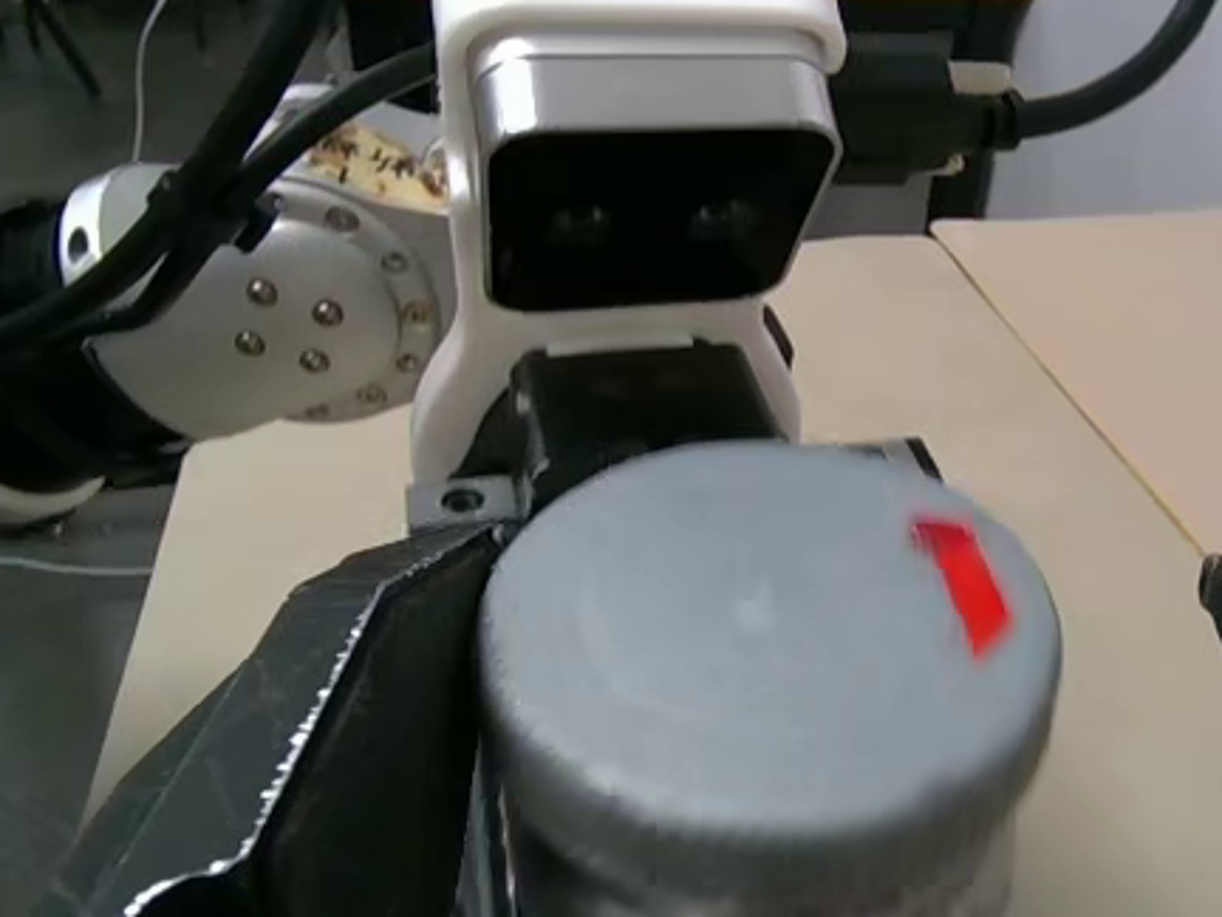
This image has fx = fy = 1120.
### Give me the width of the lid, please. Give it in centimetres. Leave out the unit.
4.4

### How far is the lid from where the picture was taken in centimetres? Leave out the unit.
8.5

